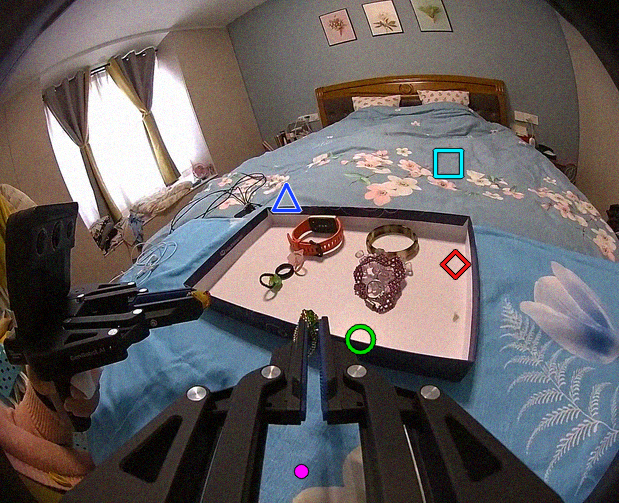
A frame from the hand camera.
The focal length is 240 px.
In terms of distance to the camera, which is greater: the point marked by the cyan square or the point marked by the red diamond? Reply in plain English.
Ranking the point marked by the cyan square and the point marked by the red diamond by depth, the farther comes out as the point marked by the cyan square.
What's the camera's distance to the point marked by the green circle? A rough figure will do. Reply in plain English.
The point marked by the green circle sits 19 cm from the camera.
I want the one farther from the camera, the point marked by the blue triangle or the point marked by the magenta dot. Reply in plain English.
Between the point marked by the magenta dot and the point marked by the blue triangle, the one that lies farther from the camera is the point marked by the blue triangle.
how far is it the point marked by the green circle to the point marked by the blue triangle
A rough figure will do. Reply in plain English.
A straight line from the point marked by the green circle to the point marked by the blue triangle would be 49 cm long.
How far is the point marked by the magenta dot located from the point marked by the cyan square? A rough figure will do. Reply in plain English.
The 3D distance between the point marked by the magenta dot and the point marked by the cyan square comes to 92 cm.
